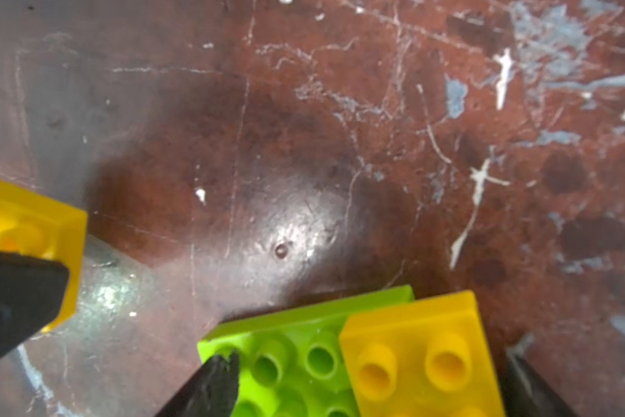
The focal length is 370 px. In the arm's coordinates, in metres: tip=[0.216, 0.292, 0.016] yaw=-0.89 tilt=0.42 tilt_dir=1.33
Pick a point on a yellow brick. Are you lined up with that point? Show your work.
Yellow brick: at (416, 353)
Where the gripper would land: (365, 370)
Error right in the picture ≈ 0.014 m
Error up in the picture ≈ 0.014 m
Picture right, in the arm's axes = (cos(yaw), sin(yaw)) = (cos(-0.89), sin(-0.89)) = (0.629, -0.777)
Picture up, in the arm's axes = (-sin(yaw), cos(yaw)) = (0.777, 0.629)
Move = error right · picture right + error up · picture up = 0.014 · (0.629, -0.777) + 0.014 · (0.777, 0.629) = (0.020, -0.002) m
Target = tip + move = (0.216, 0.292) + (0.020, -0.002) = (0.236, 0.290) m
Length of the move = √(0.020² + (-0.002)²) = 0.02010 m
Lined up (within 0.02 m)? 0.02010 ≥ 0.02, so no
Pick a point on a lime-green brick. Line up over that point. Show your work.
Lime-green brick: at (294, 399)
Where the gripper would land: (365, 370)
Error right in the picture ≈ -0.018 m
Error up in the picture ≈ -0.008 m
Picture right, in the arm's axes = (cos(yaw), sin(yaw)) = (cos(-0.89), sin(-0.89)) = (0.629, -0.777)
Picture up, in the arm's axes = (-sin(yaw), cos(yaw)) = (0.777, 0.629)
Move = error right · picture right + error up · picture up = -0.018 · (0.629, -0.777) + (-0.008) · (0.777, 0.629) = (-0.018, 0.009) m
Target = tip + move = (0.216, 0.292) + (-0.018, 0.009) = (0.198, 0.301) m
Length of the move = √((-0.018)² + 0.009²) = 0.02012 m
Lined up before the move (within 0.02 m)? 0.02012 ≥ 0.02, so no
